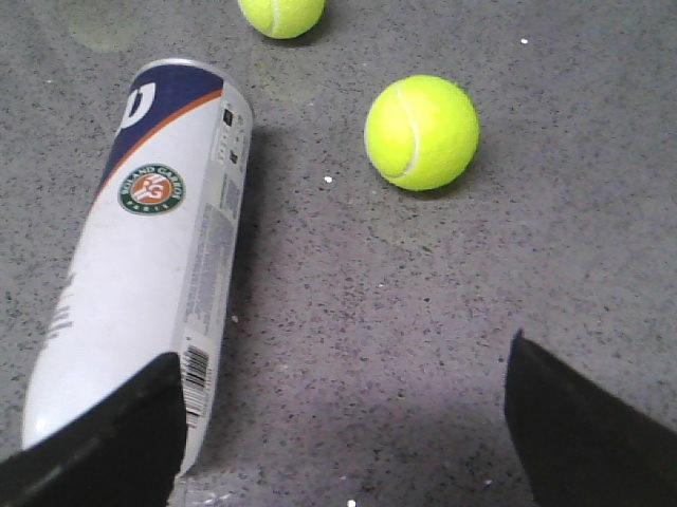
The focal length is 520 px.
Can you tell how far the spot at pixel column 587, row 400 is from the camera? No need to be exact. 3 inches
What's the distance to the spot at pixel column 577, row 35 from the camera position? No need to be exact. 16 inches
Which one is more in the foreground, the spot at pixel column 219, row 321 or the spot at pixel column 354, row 292? the spot at pixel column 219, row 321
Please estimate how far the spot at pixel column 674, row 474 lies from the spot at pixel column 514, row 189. No need to be exact. 11 inches
what is the distance from camera to the spot at pixel column 369, row 451 minus the distance to the spot at pixel column 674, row 474
No need to be exact. 7 inches
So how far away from us is the spot at pixel column 514, row 189 in this picture? No need to be exact. 13 inches
